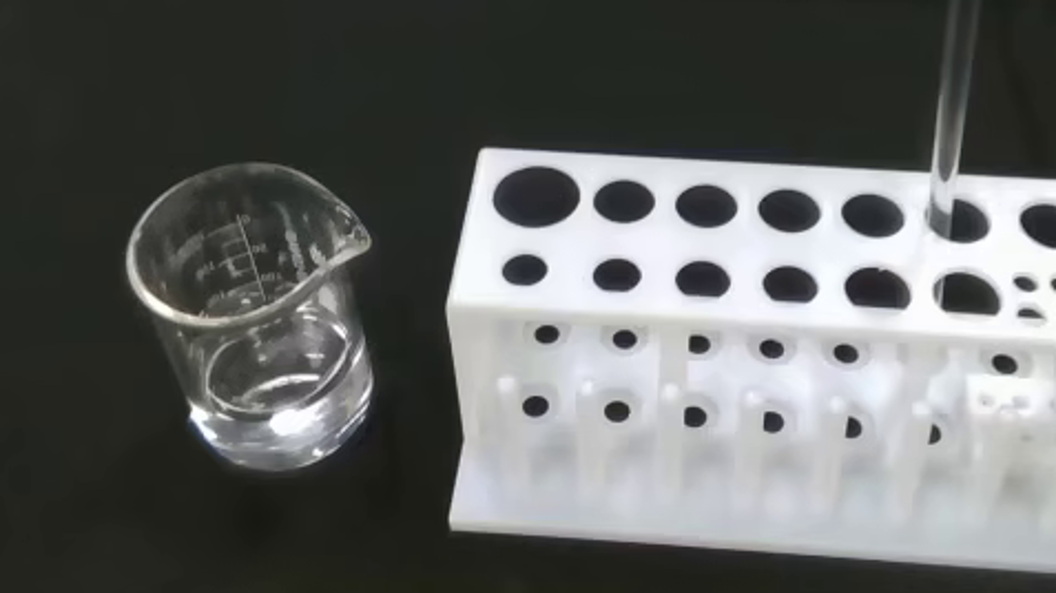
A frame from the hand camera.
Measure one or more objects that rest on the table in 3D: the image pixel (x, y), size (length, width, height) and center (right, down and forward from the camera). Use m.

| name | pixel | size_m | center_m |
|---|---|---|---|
| glass beaker | [240, 273] | [0.068, 0.065, 0.095] | [-0.092, 0.011, 0.492] |

